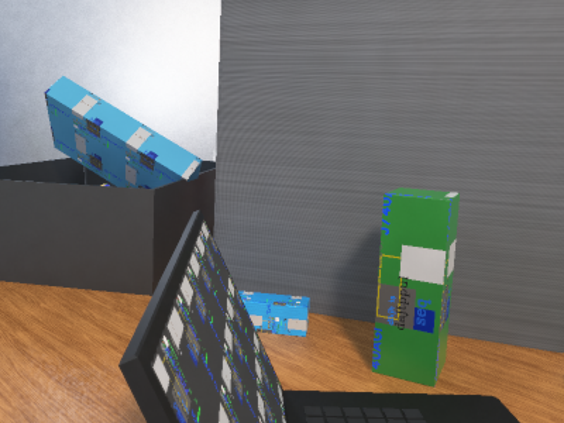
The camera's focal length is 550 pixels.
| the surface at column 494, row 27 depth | 69.8 cm |
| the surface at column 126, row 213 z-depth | 84.8 cm |
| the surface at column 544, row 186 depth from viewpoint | 70.9 cm |
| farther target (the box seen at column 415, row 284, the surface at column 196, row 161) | the surface at column 196, row 161 |
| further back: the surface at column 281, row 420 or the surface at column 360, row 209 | the surface at column 360, row 209 |
